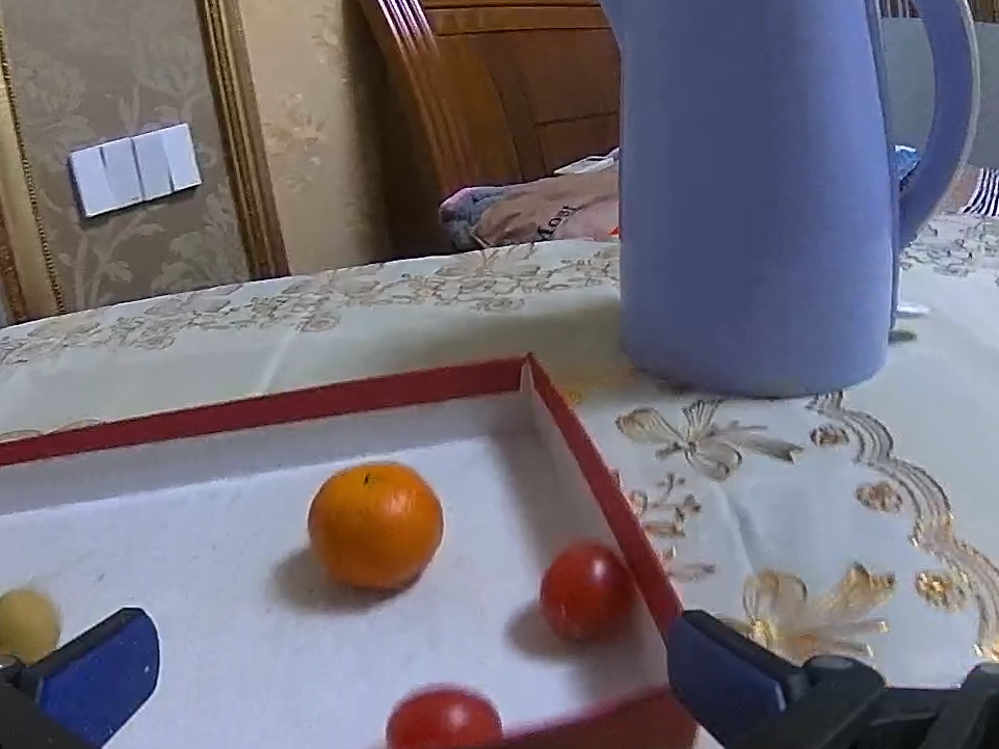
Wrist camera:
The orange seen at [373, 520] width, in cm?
about 4.3 cm

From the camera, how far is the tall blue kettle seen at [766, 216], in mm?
about 308 mm

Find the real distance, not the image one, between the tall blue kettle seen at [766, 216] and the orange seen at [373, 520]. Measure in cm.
about 22.0 cm

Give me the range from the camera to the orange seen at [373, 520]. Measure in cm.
about 23.5 cm

